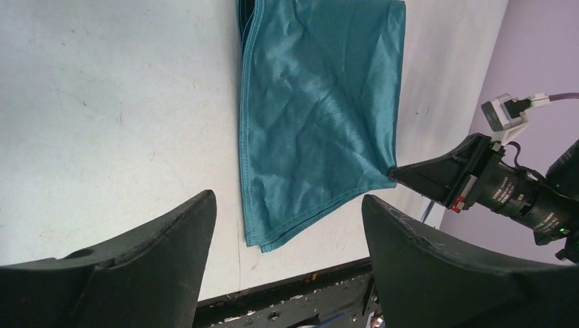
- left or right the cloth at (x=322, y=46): right
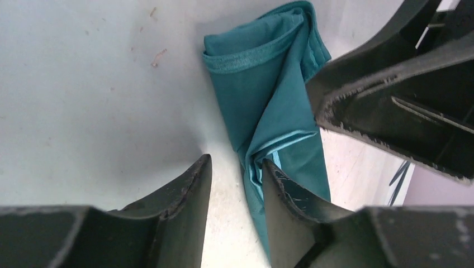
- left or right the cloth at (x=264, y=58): right
